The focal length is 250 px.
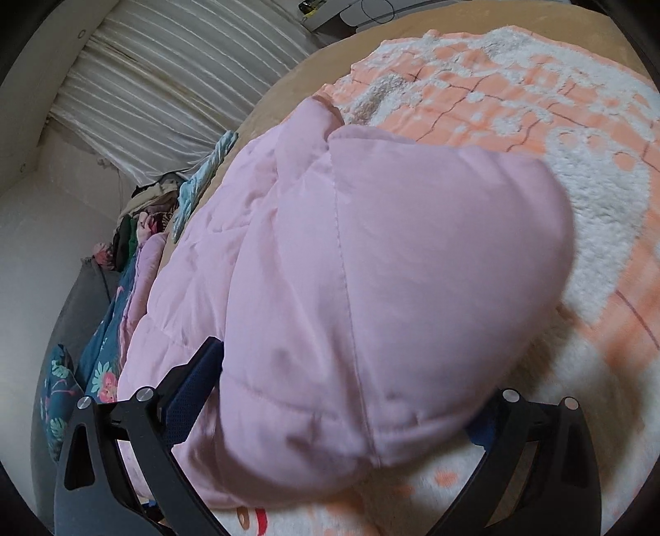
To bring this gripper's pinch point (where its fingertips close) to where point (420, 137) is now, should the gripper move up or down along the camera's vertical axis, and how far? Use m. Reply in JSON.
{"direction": "up", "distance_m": 0.140}

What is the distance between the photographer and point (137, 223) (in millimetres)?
1588

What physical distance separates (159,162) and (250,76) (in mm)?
1219

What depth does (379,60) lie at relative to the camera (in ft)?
0.953

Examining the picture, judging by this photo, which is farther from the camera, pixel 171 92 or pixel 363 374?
pixel 171 92

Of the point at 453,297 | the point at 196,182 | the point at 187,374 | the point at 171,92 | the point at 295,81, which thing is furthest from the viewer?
the point at 171,92

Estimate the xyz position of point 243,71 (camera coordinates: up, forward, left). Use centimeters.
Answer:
(184.9, 171.5, 79.0)

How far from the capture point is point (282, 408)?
0.069 m

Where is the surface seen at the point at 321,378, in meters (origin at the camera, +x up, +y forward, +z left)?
(-0.029, 0.064, 0.002)

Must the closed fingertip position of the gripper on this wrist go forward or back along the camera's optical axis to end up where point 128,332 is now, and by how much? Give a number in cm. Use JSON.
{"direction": "forward", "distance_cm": 56.2}

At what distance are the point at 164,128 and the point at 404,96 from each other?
254.5 centimetres

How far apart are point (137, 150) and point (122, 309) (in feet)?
6.345

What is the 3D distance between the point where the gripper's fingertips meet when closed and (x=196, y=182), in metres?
0.980

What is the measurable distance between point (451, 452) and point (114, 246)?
2.375 meters

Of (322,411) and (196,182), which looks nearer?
(322,411)

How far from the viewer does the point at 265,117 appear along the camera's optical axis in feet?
2.342

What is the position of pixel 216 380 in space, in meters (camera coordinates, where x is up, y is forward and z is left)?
(-0.045, 0.090, 0.046)

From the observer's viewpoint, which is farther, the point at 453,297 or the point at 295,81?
the point at 295,81

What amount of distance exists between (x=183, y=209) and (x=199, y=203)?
92 mm

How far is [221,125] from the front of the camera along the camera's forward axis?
6.499 ft

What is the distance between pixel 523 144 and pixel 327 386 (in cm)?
15.9

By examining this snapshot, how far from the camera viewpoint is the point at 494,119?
0.399 ft

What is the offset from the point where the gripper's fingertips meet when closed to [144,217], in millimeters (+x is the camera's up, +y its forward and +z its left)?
(465, 1468, 1468)

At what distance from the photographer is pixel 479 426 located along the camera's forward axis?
0.058m

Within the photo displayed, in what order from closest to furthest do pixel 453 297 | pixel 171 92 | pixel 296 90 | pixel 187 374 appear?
pixel 453 297
pixel 187 374
pixel 296 90
pixel 171 92

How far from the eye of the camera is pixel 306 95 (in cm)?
48.8

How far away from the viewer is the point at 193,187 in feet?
2.763
